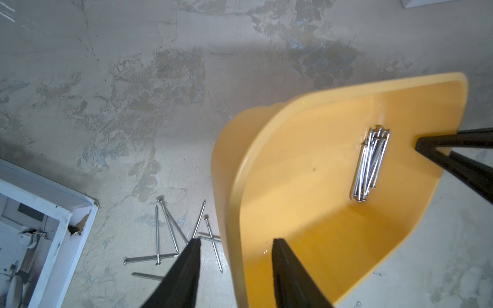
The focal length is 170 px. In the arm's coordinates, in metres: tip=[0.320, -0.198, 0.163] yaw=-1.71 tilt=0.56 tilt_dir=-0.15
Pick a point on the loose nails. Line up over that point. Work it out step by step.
Loose nails: pixel (170, 234)
Going straight down, the gripper lands at: (240, 247)
Error right in the picture ≈ -0.095 m
Error up in the picture ≈ -0.047 m (measured parallel to the ground, though from here the point appears above the landing spot)
Picture right, in the arm's axes = (cos(yaw), sin(yaw)) = (cos(-1.71), sin(-1.71)) = (-0.139, -0.990)
Picture up, in the arm's axes = (-sin(yaw), cos(yaw)) = (0.990, -0.139)
Move = error right × picture right + error up × picture up = -0.095 × (-0.139, -0.990) + (-0.047) × (0.990, -0.139) = (-0.033, 0.101) m
Target = tip + move = (0.320, -0.198) + (-0.033, 0.101) = (0.287, -0.097) m
Distance to move = √((-0.033)² + 0.101²) = 0.106 m
Lined up before the move (within 0.02 m)? 0.106 ≥ 0.02, so no
